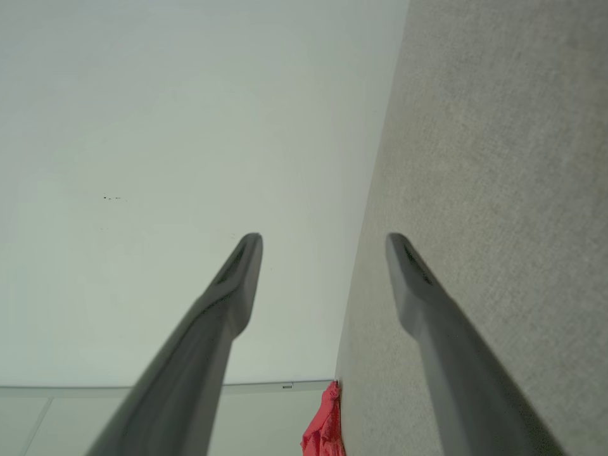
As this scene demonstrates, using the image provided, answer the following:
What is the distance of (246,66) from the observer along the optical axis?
1.755 feet

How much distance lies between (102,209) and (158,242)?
0.13 m

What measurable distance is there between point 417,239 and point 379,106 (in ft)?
1.35

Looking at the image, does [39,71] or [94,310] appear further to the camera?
[94,310]

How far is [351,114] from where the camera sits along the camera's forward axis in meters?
0.58

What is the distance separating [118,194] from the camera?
649mm

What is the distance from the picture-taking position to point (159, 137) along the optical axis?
592 millimetres

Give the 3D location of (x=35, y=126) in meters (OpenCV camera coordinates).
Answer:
(-0.492, -0.185, 0.570)

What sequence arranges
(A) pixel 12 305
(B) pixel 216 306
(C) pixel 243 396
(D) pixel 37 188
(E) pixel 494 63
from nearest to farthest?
(B) pixel 216 306 < (E) pixel 494 63 < (D) pixel 37 188 < (A) pixel 12 305 < (C) pixel 243 396

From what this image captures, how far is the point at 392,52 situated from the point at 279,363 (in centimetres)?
88.2

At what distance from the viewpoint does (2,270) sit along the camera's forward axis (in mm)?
738

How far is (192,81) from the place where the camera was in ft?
1.79

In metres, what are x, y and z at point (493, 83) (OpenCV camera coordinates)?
(0.103, -0.079, 0.160)

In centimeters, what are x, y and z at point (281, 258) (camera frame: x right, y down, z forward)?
(-5.4, 7.3, 75.2)

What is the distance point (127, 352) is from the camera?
90.5 cm

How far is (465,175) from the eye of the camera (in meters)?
0.18

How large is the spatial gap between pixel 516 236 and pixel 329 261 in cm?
62.3

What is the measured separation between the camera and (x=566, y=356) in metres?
0.12

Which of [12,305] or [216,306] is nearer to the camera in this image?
[216,306]

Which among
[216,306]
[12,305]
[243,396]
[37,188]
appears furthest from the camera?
[243,396]

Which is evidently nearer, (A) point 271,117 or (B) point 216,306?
(B) point 216,306

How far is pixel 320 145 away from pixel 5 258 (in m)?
0.77
